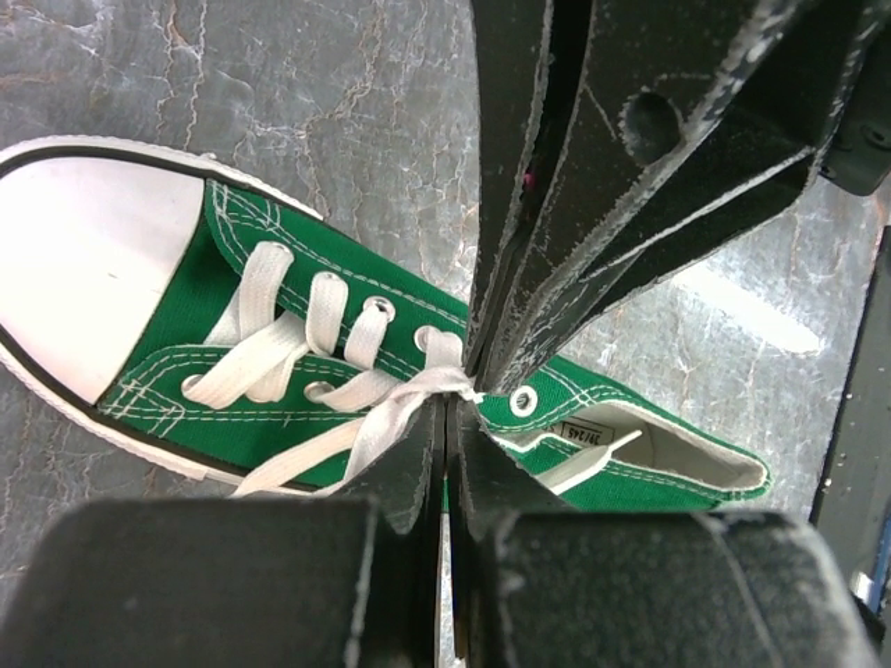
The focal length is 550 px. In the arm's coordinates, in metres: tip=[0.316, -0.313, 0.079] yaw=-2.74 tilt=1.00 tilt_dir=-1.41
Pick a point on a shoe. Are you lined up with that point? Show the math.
Shoe: pixel (187, 309)
Spot straight below the gripper: (387, 397)
Error right in the picture: about -0.068 m
Error up in the picture: about 0.027 m
Picture right, in the arm's axes = (cos(yaw), sin(yaw)) = (cos(-2.74), sin(-2.74)) = (-0.920, -0.391)
Picture up, in the arm's axes = (-sin(yaw), cos(yaw)) = (0.391, -0.920)
Move = error right * picture right + error up * picture up = -0.068 * (-0.920, -0.391) + 0.027 * (0.391, -0.920) = (0.073, 0.002) m
New position = tip + move = (0.316, -0.313) + (0.073, 0.002) = (0.389, -0.311) m
Distance to move = sqrt(0.073^2 + 0.002^2) = 0.073 m
Lined up (within 0.02 m)? 0.073 >= 0.02, so no
